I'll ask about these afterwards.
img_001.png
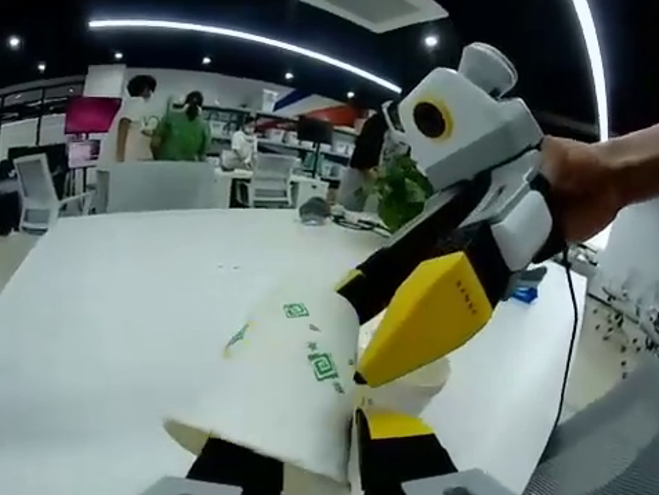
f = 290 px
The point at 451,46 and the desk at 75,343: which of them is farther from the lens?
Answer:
the point at 451,46
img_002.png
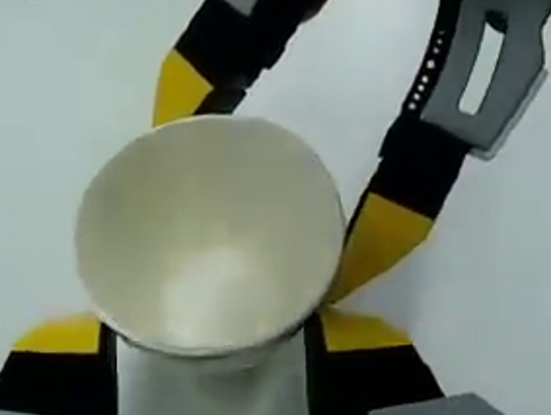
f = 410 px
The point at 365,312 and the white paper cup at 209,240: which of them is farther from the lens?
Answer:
the point at 365,312
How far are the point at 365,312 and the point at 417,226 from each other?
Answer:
11 cm
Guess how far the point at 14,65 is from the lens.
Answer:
30 cm
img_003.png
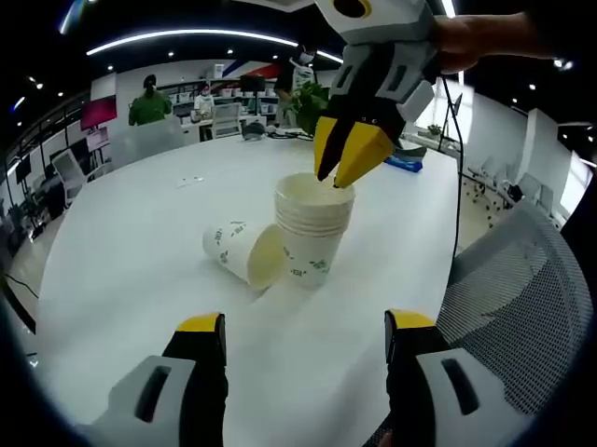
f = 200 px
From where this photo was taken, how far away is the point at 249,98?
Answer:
412 cm
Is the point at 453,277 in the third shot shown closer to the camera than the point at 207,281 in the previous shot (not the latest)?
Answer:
no
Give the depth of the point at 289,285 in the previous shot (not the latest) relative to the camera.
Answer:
11 cm
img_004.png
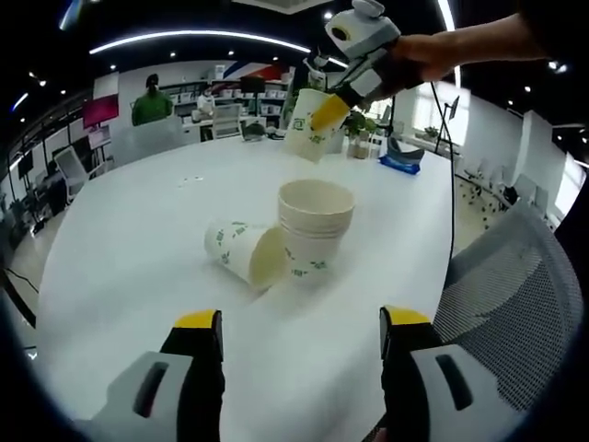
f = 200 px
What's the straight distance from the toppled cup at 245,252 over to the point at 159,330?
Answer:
14 cm
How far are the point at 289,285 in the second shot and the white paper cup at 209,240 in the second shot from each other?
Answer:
3 cm
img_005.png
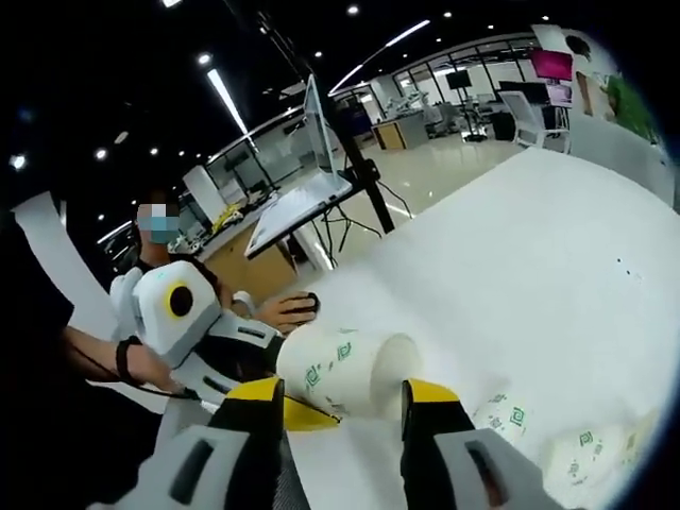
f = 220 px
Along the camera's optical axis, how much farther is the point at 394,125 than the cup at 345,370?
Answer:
353 cm
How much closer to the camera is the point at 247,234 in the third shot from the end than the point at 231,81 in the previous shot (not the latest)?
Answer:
401 cm
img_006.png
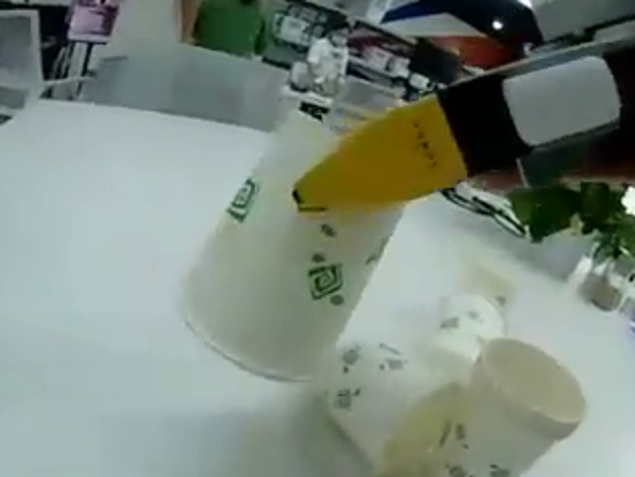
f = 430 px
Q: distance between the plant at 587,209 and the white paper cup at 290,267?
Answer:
78 cm
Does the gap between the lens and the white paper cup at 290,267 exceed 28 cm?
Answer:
no
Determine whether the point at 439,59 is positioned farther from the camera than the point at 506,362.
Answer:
yes
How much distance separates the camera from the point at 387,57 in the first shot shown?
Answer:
378 cm
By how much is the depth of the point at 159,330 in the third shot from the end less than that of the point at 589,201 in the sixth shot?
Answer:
56 cm
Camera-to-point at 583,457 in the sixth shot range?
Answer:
28 cm
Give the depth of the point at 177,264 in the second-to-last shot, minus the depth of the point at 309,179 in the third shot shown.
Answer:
-7 cm
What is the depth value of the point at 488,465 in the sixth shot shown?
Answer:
20 cm
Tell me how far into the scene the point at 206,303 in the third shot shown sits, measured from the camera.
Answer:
19 cm
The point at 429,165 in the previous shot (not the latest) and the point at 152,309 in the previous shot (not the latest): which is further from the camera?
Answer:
the point at 429,165 in the previous shot (not the latest)
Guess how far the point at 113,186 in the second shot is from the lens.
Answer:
12 cm
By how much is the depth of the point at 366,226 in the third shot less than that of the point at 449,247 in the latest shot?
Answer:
36 cm
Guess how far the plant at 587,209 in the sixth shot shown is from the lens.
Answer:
71 cm
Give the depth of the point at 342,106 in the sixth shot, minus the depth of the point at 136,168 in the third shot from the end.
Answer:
242 cm
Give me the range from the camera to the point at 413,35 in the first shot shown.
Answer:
304 cm
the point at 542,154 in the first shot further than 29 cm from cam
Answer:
no
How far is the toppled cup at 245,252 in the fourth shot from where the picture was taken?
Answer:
19 cm
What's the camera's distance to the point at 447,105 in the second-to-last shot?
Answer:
352 cm
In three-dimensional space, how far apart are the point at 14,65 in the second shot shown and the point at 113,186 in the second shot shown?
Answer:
29 cm
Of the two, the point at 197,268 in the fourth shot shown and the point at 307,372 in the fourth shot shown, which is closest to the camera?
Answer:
the point at 307,372 in the fourth shot shown
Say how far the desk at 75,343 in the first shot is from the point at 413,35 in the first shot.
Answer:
435 cm
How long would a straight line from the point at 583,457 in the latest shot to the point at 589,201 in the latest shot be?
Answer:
58 cm
